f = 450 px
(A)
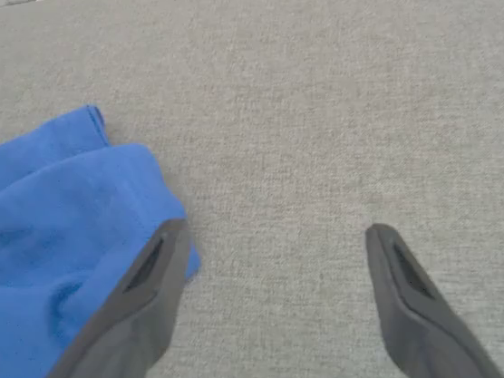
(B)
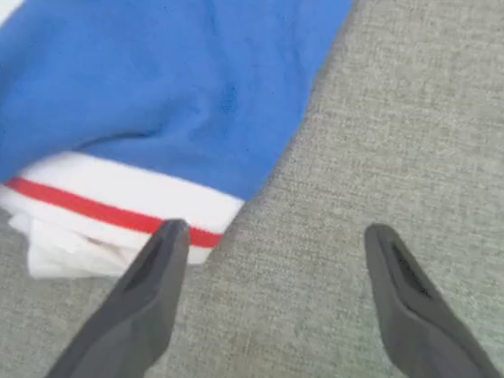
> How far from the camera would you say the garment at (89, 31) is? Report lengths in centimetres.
11.5 cm
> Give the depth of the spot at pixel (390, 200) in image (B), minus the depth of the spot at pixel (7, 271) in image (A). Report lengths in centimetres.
-7.7 cm
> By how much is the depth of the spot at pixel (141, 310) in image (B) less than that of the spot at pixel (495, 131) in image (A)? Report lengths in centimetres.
11.5 cm
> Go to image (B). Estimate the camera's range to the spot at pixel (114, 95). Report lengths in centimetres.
11.2 cm
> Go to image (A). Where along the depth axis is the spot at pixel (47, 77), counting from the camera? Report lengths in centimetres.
29.7 cm
